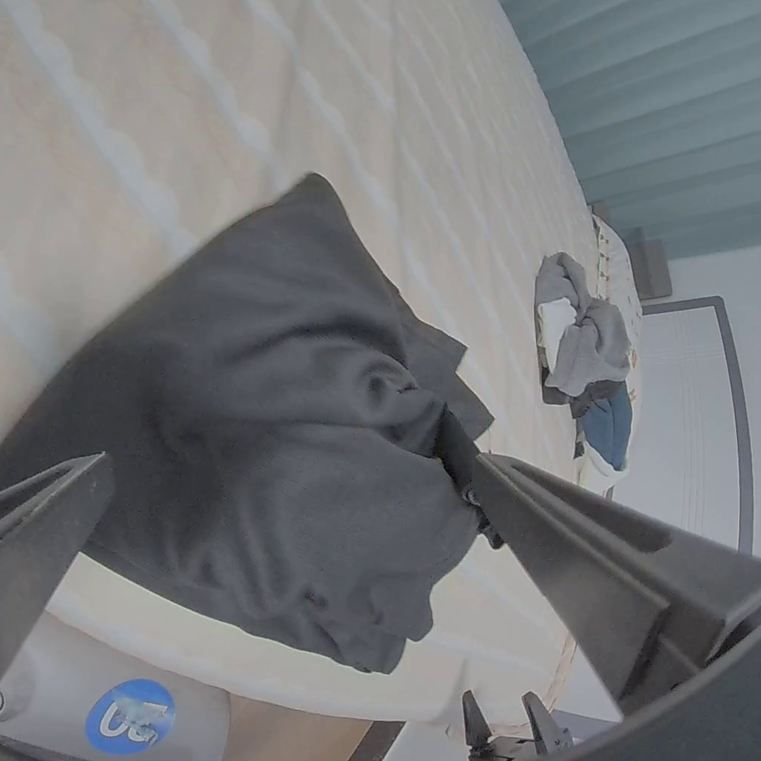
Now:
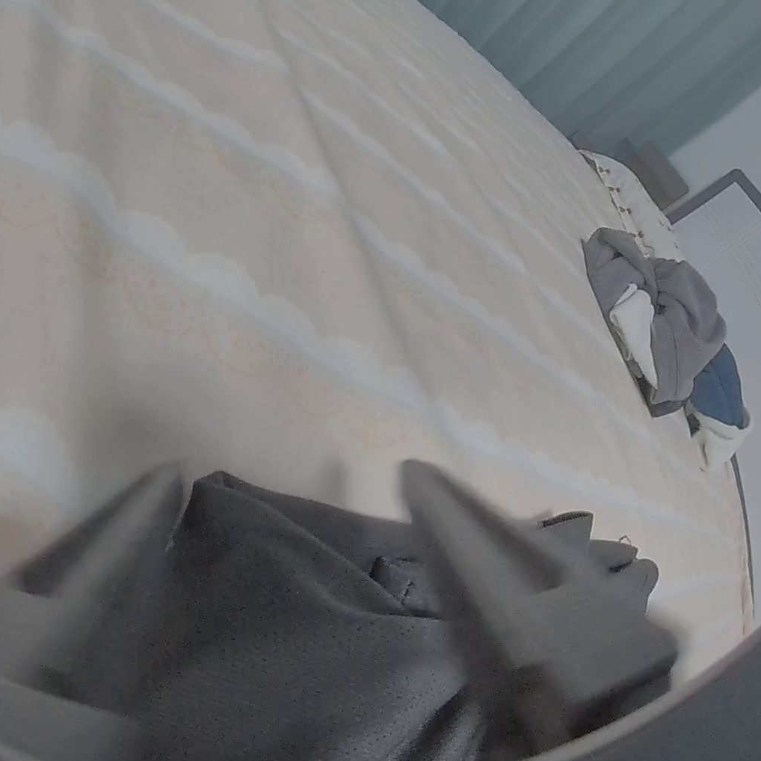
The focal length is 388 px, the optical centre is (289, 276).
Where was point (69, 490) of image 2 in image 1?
[258, 153]
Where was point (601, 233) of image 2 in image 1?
[561, 256]
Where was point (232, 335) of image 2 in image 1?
[330, 141]
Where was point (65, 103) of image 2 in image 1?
[285, 4]
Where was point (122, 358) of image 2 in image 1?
[289, 122]
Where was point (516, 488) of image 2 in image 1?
[429, 313]
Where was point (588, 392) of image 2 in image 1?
[497, 324]
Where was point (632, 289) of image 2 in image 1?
[565, 301]
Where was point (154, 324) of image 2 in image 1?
[303, 117]
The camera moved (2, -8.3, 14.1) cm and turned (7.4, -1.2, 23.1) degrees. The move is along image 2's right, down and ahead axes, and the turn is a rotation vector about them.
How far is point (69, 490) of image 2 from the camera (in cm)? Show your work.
Same point in image 1: (258, 153)
Lens distortion: too large to triangulate
Depth ≈ 7.9 cm
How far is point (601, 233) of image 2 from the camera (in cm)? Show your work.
Same point in image 1: (561, 256)
Lens distortion: too large to triangulate
Depth ≈ 41.6 cm
